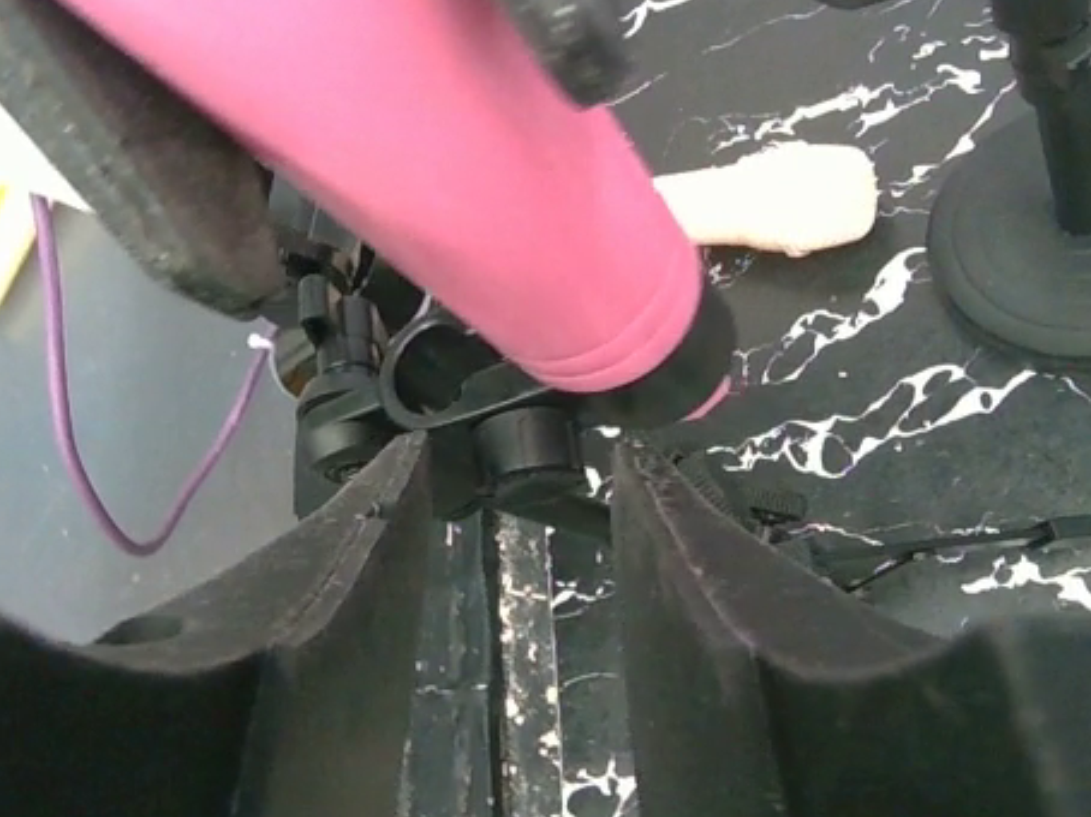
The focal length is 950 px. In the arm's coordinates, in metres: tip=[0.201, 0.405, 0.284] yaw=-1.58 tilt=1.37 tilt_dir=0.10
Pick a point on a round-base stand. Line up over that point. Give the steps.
Round-base stand: pixel (1070, 265)
Going straight down, the gripper lands at: (520, 459)
Error right in the picture ~ 0.100 m
Error up in the picture ~ 0.135 m
Picture right, in the arm's axes = (cos(yaw), sin(yaw)) = (cos(-1.58), sin(-1.58)) = (-0.009, -1.000)
Picture up, in the arm's axes = (-sin(yaw), cos(yaw)) = (1.000, -0.009)
Move = error right * picture right + error up * picture up = 0.100 * (-0.009, -1.000) + 0.135 * (1.000, -0.009) = (0.134, -0.101) m
New position = tip + move = (0.201, 0.405) + (0.134, -0.101) = (0.335, 0.304) m
Distance to move = sqrt(0.134**2 + (-0.101)**2) = 0.168 m
Lined up before moving (within 0.02 m)? 0.168 >= 0.02, so no
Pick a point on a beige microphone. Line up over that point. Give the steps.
Beige microphone: pixel (770, 198)
Going straight down, the gripper lands at: (520, 459)
Error right in the picture ~ -0.004 m
Error up in the picture ~ 0.188 m
Picture right, in the arm's axes = (cos(yaw), sin(yaw)) = (cos(-1.58), sin(-1.58)) = (-0.009, -1.000)
Picture up, in the arm's axes = (-sin(yaw), cos(yaw)) = (1.000, -0.009)
Move = error right * picture right + error up * picture up = -0.004 * (-0.009, -1.000) + 0.188 * (1.000, -0.009) = (0.188, 0.002) m
New position = tip + move = (0.201, 0.405) + (0.188, 0.002) = (0.389, 0.407) m
Distance to move = sqrt(0.188**2 + 0.002**2) = 0.188 m
Lined up before moving (within 0.02 m)? 0.188 >= 0.02, so no
